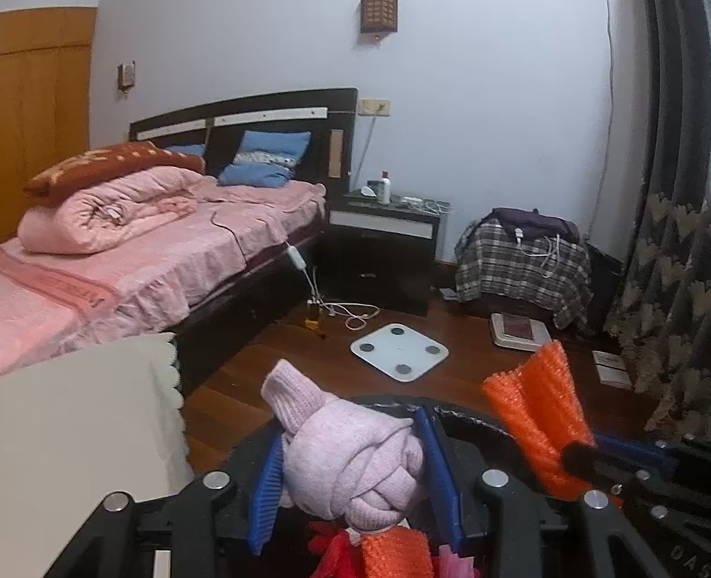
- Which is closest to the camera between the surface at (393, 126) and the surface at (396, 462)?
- The surface at (396, 462).
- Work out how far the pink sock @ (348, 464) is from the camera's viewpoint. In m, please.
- Roughly 0.1 m.
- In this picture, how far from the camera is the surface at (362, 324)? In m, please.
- Roughly 1.5 m.
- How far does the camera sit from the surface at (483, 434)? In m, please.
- Roughly 0.3 m.
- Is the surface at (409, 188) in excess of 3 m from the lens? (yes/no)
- No.
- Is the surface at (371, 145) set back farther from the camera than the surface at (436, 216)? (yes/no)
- Yes.
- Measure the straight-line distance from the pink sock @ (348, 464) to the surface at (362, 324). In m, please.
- Roughly 1.4 m.
